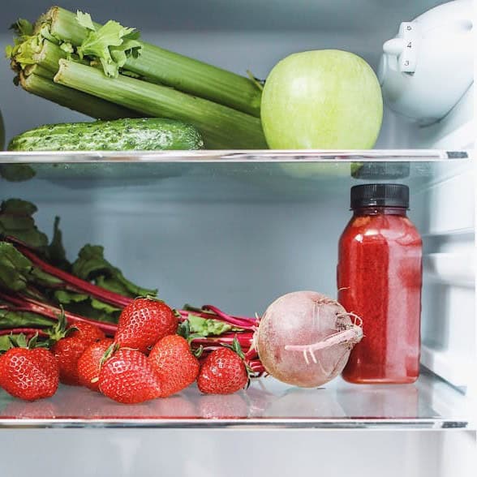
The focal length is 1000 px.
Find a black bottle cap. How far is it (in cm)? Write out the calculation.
Location: (380, 195)
Endpoints: (351, 195), (408, 195)
Apparent size = 408 − 351 = 57 px
True size ≈ 3.9 cm
Depth = focal length × true size ÷ apparent size = 1000 × 3.9 ÷ 57 = 68.4 cm
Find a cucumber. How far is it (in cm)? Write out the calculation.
Location: (110, 135)
Endpoints: (10, 142), (199, 134)
Apparent size = √((199 − 10)² + (142 − 134)²) = 189 px
True size ≈ 12.9 cm
Depth = focal length × true size ÷ apparent size = 1000 × 12.9 ÷ 189 = 68.3 cm
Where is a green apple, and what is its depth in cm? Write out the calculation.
Location: (321, 103)
Endpoints: (261, 105), (381, 100)
Apparent size = √((381 − 261)² + (105 − 100)²) = 120 px
True size ≈ 8.1 cm
Depth = focal length × true size ÷ apparent size = 1000 × 8.1 ÷ 120 = 67.5 cm
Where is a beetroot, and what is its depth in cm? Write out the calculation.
Location: (307, 338)
Endpoints: (258, 350), (360, 324)
Apparent size = √((360 − 258)² + (350 − 324)²) = 105 px
True size ≈ 6.9 cm
Depth = focal length × true size ÷ apparent size = 1000 × 6.9 ÷ 105 = 65.7 cm
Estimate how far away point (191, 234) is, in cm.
80.5
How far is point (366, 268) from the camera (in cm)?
68.4
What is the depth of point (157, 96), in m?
0.706
